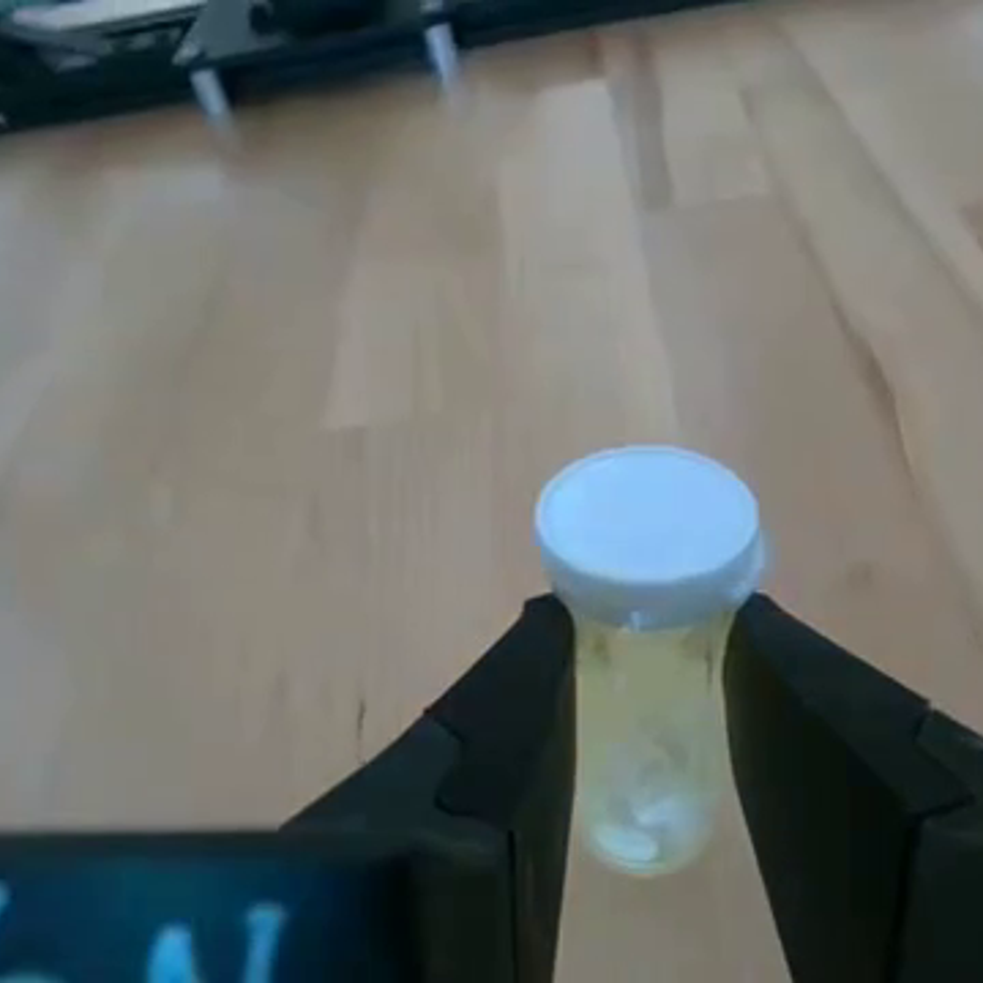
Does the white cap stretch wider than 2 in? (yes/no)
Answer:
no
